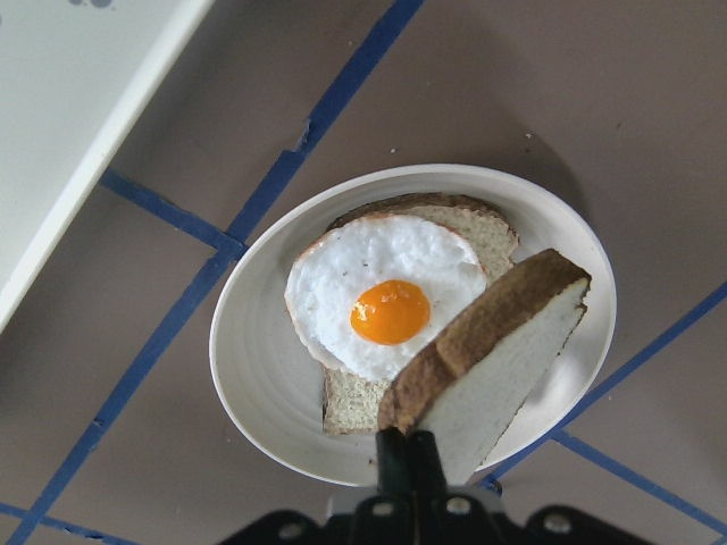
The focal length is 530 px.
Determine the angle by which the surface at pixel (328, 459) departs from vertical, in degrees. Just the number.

41

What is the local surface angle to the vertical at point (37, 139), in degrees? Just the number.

90

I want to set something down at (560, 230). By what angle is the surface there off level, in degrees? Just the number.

42

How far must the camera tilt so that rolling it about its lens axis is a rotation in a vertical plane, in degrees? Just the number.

57

